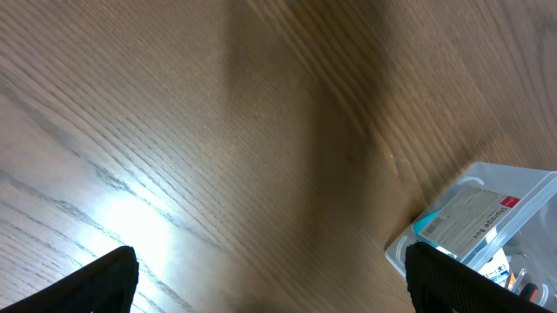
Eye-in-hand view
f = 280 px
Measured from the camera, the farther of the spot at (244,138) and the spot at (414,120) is the spot at (414,120).
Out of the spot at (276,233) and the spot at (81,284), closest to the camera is the spot at (81,284).
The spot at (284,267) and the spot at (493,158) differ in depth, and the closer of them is the spot at (284,267).
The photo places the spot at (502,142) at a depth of 34.7 cm.
